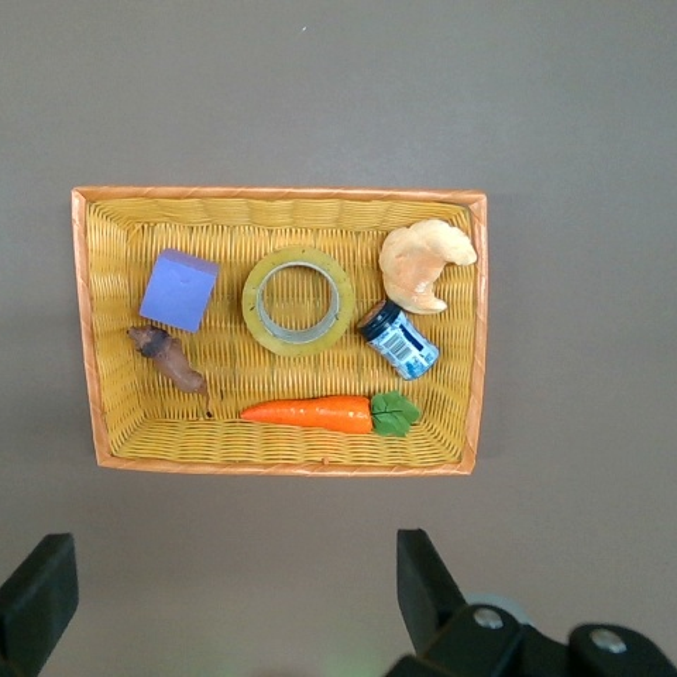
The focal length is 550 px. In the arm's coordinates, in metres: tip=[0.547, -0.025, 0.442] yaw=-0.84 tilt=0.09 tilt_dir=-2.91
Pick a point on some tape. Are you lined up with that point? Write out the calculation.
Tape: at (285, 342)
Spot straight below the gripper: (276, 318)
Gap right in the image ≈ 0.010 m
Gap up in the image ≈ -0.019 m
Image right, in the arm's axes = (cos(yaw), sin(yaw)) = (cos(-0.84), sin(-0.84)) = (0.667, -0.745)
Image up, in the arm's axes = (-sin(yaw), cos(yaw)) = (0.745, 0.667)
Move = gap right × image right + gap up × image up = 0.010 × (0.667, -0.745) + (-0.019) × (0.745, 0.667) = (-0.007, -0.020) m
Goal = tip + move = (0.547, -0.025) + (-0.007, -0.020) = (0.540, -0.045) m
Distance to move = √((-0.007)² + (-0.020)²) = 0.021 m
Lined up (within 0.02 m)? 0.021 ≥ 0.02, so no
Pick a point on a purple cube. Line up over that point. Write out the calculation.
Purple cube: at (178, 292)
Spot straight below the gripper: (276, 318)
Gap right in the image ≈ -0.093 m
Gap up in the image ≈ 0.036 m
Image right, in the arm's axes = (cos(yaw), sin(yaw)) = (cos(-0.84), sin(-0.84)) = (0.667, -0.745)
Image up, in the arm's axes = (-sin(yaw), cos(yaw)) = (0.745, 0.667)
Move = gap right × image right + gap up × image up = -0.093 × (0.667, -0.745) + 0.036 × (0.745, 0.667) = (-0.035, 0.093) m
Goal = tip + move = (0.547, -0.025) + (-0.035, 0.093) = (0.512, 0.068) m
Distance to move = √((-0.035)² + 0.093²) = 0.099 m
Lined up already (within 0.02 m)? 0.099 ≥ 0.02, so no
